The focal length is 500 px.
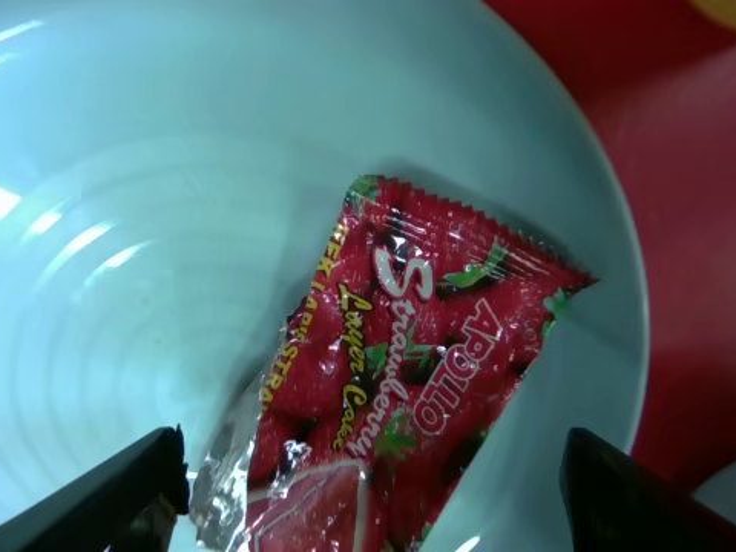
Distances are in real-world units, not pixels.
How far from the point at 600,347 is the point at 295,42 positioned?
0.094 m

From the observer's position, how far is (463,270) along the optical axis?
0.104m

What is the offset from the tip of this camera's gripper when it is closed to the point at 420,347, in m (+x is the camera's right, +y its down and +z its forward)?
(0.011, -0.019, 0.012)

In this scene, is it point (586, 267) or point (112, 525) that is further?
point (586, 267)

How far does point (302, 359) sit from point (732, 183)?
0.114m

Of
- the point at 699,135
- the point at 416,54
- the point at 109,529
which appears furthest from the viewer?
the point at 699,135

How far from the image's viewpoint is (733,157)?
0.120 meters

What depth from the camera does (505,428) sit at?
0.130m

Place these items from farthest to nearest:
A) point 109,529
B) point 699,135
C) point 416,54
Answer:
point 699,135
point 416,54
point 109,529

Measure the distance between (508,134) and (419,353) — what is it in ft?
0.164

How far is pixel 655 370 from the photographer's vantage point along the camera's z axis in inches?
5.33

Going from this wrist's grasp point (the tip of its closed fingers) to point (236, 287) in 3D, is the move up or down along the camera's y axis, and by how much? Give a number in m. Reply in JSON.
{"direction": "up", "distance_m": 0.032}

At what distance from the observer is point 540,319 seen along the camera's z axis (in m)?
0.108

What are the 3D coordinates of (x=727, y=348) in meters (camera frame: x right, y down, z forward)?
(0.101, 0.021, 0.137)

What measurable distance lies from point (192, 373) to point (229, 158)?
49mm

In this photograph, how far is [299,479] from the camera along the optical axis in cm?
11.1

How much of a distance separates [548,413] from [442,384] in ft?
0.112

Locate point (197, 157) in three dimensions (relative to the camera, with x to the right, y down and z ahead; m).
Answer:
(-0.034, -0.024, 0.100)

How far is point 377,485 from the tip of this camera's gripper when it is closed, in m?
0.026

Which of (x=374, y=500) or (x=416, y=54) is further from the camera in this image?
(x=374, y=500)

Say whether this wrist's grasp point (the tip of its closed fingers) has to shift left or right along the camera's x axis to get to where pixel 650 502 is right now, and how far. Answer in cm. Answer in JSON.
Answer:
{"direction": "right", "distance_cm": 3.7}

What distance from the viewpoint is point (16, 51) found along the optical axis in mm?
86

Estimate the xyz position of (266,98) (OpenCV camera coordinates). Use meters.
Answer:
(-0.020, -0.035, 0.098)

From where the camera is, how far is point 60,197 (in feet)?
0.324

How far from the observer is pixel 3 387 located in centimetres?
10.8

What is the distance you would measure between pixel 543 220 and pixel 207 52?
0.076m

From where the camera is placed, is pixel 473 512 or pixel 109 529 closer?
pixel 109 529
